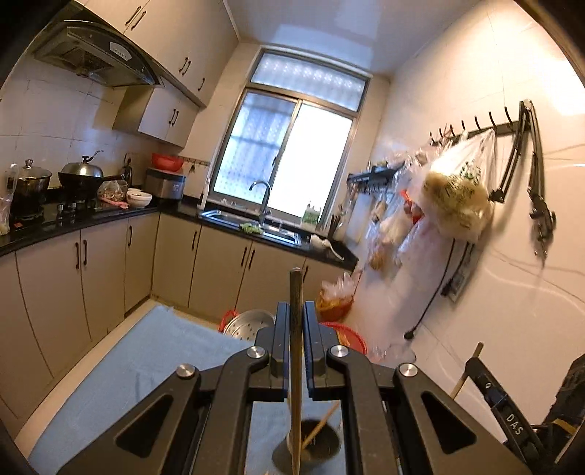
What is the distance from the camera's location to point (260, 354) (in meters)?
0.07

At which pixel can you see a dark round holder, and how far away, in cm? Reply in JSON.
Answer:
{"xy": [323, 440], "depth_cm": 25.3}

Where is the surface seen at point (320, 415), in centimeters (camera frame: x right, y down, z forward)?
(5.8, 34.5, 37.7)

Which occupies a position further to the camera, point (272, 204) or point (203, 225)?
point (272, 204)

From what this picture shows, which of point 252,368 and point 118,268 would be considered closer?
point 252,368

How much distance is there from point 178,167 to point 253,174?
708 millimetres

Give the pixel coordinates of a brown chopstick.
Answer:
[295, 285]

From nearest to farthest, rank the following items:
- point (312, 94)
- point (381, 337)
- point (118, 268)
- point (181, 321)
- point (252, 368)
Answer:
point (252, 368) → point (181, 321) → point (381, 337) → point (118, 268) → point (312, 94)

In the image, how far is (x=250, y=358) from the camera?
7.2 centimetres

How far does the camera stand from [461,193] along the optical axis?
0.43 metres

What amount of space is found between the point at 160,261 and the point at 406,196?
1.62m

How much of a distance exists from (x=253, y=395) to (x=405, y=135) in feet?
5.12

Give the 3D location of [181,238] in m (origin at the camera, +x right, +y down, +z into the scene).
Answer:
(-0.776, -0.089, 1.429)

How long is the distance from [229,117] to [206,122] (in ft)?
0.73

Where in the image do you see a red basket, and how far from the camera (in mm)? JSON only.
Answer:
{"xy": [352, 340], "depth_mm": 913}

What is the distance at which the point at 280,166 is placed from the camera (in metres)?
1.96

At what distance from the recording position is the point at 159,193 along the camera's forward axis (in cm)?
130.1

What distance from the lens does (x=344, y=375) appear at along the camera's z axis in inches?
2.64

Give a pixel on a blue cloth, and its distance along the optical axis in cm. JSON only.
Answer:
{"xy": [146, 365], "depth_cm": 33.8}

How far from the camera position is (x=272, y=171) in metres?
1.95

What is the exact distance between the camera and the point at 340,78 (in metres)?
1.76

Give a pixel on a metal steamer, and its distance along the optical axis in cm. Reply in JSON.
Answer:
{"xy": [248, 323], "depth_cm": 91.8}
